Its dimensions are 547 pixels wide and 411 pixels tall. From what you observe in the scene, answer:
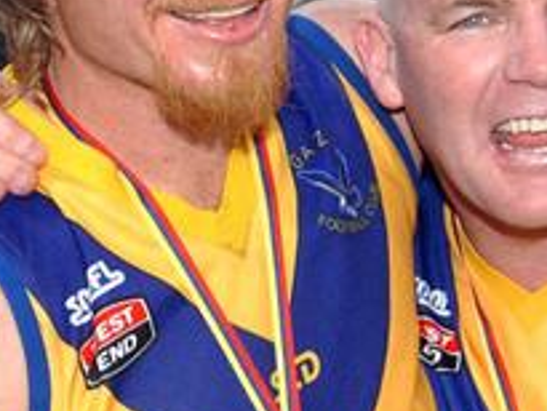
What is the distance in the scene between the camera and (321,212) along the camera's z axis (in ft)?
12.2

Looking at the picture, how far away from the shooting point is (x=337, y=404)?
11.7ft

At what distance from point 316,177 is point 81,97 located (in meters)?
0.39

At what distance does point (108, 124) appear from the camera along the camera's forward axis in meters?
3.66

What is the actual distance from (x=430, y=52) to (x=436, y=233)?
409mm

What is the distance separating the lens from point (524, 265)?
149 inches

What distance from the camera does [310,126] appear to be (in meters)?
3.90

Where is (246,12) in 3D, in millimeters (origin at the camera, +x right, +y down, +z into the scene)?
(-38, -278, 3531)

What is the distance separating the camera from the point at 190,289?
11.4 ft

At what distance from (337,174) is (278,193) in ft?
0.51

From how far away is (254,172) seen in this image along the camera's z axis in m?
3.70

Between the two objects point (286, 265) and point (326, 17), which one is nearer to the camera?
point (286, 265)

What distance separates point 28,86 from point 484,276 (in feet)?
2.51

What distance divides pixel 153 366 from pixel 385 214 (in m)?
0.60

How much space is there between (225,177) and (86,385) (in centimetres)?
49

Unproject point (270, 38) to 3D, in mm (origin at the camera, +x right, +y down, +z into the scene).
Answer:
(-4, -242, 3558)

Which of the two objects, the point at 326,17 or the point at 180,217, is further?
the point at 326,17

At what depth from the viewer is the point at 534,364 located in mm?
3688

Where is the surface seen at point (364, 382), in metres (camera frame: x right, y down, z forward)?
(0.13, 0.26, 3.61)

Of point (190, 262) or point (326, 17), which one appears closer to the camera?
point (190, 262)

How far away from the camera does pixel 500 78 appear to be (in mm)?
3546
